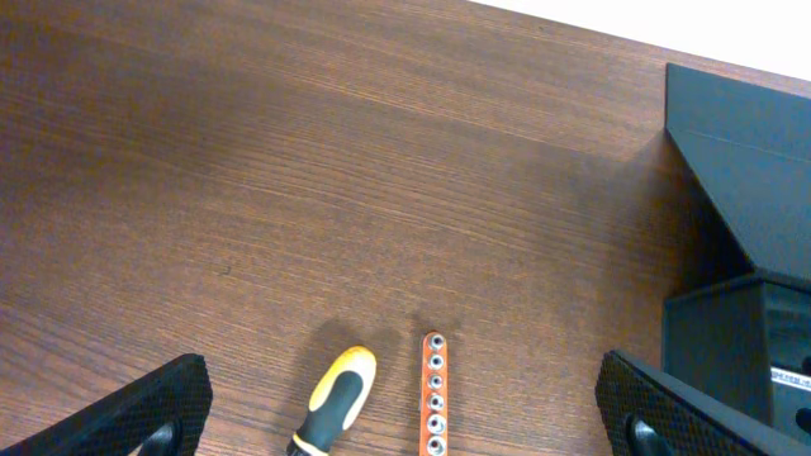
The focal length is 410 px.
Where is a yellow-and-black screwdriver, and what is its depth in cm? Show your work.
Pixel: (338, 397)
Edges: (311, 394), (357, 416)
Size in the image = sqrt((357 - 311)**2 + (416 - 394)**2) = 51 px
Real size ~ 3.1 cm
Depth = focal length * real size / size in the image = 410 * 3.1 / 51 = 24.9 cm
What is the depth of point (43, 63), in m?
0.35
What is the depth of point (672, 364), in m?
0.29
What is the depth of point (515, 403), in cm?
28.0
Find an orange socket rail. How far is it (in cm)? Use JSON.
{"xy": [435, 343], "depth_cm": 27.3}
